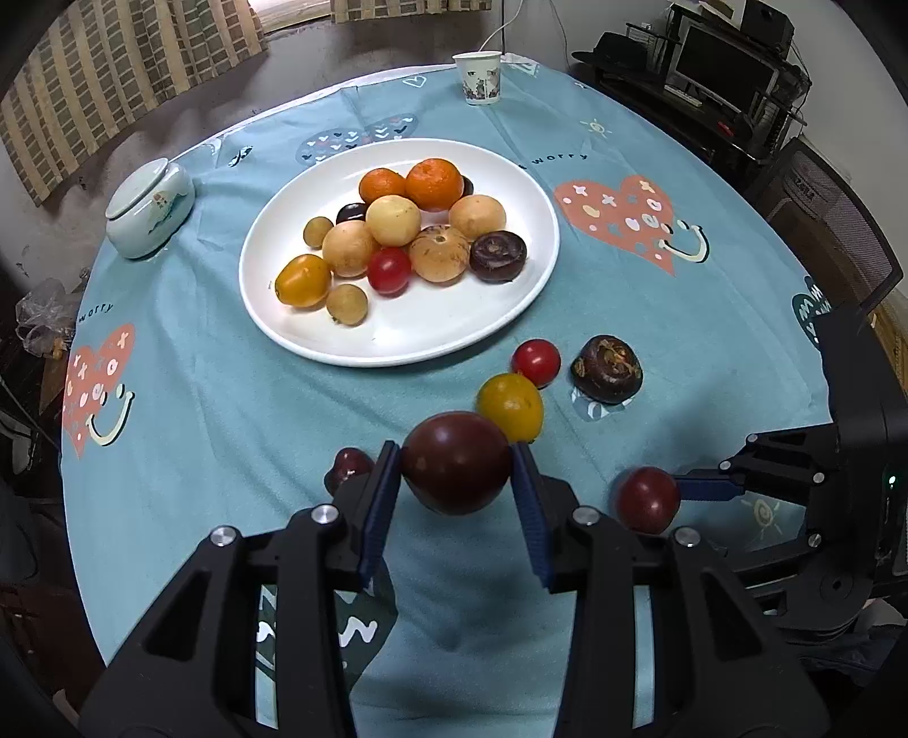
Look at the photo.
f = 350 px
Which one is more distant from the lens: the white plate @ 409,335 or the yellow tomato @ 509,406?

The white plate.

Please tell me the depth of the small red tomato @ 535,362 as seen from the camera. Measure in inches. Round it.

8 in.

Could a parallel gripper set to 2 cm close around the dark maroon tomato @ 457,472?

No.

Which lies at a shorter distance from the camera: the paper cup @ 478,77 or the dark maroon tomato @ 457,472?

The dark maroon tomato.

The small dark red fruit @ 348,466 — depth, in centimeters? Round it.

18 cm.

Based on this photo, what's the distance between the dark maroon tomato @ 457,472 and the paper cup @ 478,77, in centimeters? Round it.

51 cm.

